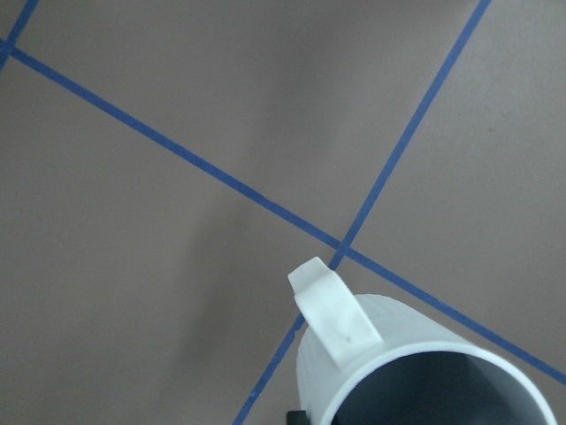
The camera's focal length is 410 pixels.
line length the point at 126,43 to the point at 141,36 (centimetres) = 1.7
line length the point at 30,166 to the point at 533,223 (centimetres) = 53.6
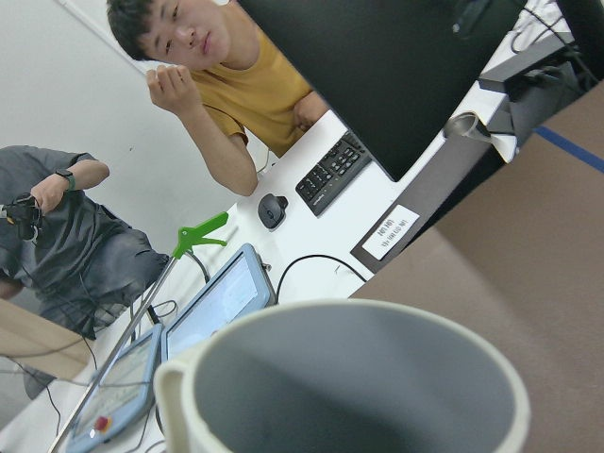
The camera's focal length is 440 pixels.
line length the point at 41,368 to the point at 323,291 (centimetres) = 97.0
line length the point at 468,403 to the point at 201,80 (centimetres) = 110.0
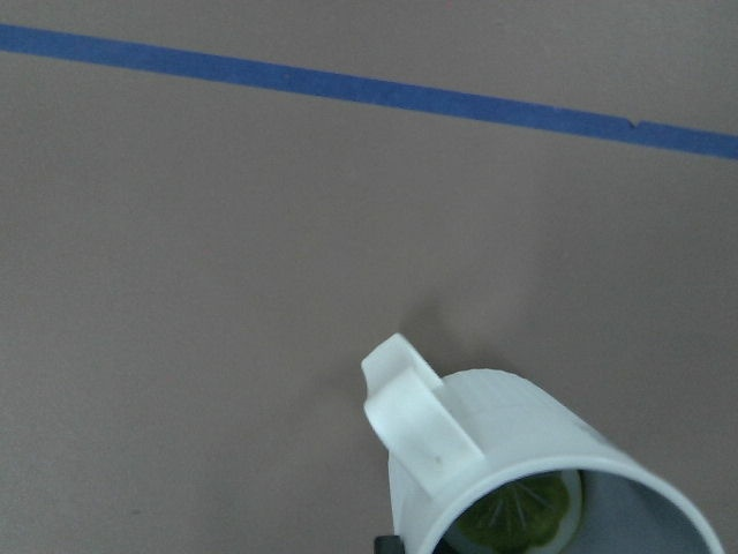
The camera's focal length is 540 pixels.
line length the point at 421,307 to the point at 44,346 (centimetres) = 15.3
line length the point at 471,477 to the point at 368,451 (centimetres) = 8.9
